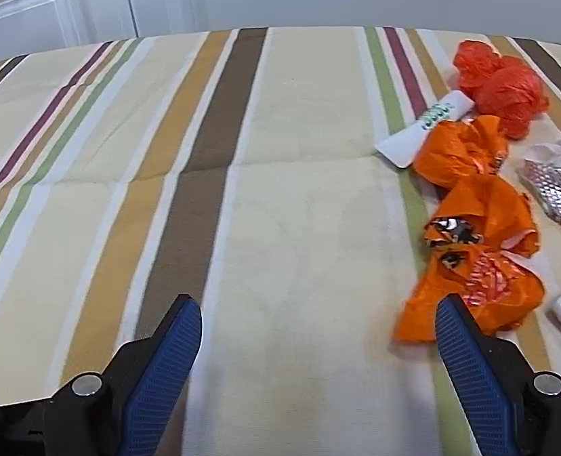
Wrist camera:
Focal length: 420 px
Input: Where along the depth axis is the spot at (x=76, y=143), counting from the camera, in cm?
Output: approx. 27.9 centimeters
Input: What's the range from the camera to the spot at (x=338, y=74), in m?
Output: approx. 0.309 meters
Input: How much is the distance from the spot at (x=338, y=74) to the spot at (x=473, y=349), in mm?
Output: approx. 267 millimeters
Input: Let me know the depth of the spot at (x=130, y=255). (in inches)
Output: approx. 8.1 inches
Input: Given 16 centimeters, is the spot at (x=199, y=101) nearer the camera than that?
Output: nope
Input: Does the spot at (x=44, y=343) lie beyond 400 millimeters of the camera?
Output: nope
